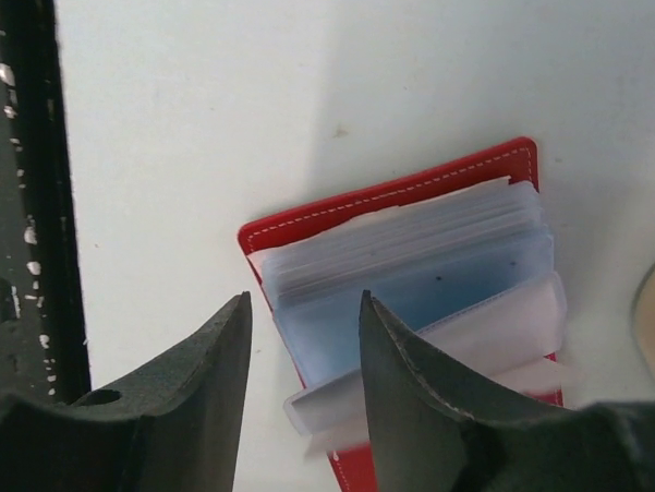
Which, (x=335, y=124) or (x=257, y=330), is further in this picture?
(x=257, y=330)

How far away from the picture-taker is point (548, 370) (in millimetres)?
165

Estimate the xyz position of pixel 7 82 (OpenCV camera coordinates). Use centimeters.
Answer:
(-9.6, -4.9, 13.7)

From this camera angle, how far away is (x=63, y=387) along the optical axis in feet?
0.630

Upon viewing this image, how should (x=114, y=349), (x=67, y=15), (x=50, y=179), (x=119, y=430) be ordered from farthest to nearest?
1. (x=114, y=349)
2. (x=50, y=179)
3. (x=67, y=15)
4. (x=119, y=430)

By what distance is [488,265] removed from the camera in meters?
0.153

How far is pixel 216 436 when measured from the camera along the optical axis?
0.089m

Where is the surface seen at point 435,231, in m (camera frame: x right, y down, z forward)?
(0.035, -0.005, 0.154)

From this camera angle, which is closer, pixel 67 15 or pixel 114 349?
pixel 67 15

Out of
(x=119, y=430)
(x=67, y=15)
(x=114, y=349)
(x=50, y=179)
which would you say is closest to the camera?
(x=119, y=430)

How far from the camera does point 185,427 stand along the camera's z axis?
0.068m

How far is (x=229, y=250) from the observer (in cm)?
17.0

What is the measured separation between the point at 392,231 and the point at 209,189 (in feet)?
0.207

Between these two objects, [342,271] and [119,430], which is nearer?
[119,430]

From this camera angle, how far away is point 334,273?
156 mm

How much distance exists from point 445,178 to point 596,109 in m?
0.054

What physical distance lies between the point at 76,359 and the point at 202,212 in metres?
0.087

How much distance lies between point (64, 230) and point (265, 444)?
13.0 centimetres

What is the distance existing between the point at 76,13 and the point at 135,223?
6.6 centimetres

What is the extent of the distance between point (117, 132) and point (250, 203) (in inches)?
1.90

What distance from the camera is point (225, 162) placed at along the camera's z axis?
15.5 cm

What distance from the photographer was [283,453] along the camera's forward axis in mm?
221

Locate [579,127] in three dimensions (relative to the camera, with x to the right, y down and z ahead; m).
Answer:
(0.083, -0.039, 0.159)
